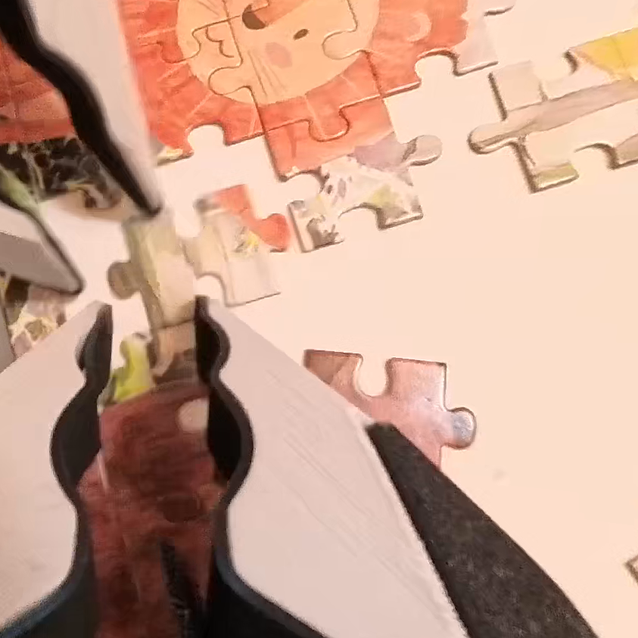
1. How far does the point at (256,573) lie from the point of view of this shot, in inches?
2.8 in.
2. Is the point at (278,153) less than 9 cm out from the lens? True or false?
False.
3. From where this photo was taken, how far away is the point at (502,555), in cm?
8.0 cm.
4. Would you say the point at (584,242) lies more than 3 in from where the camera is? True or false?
True.
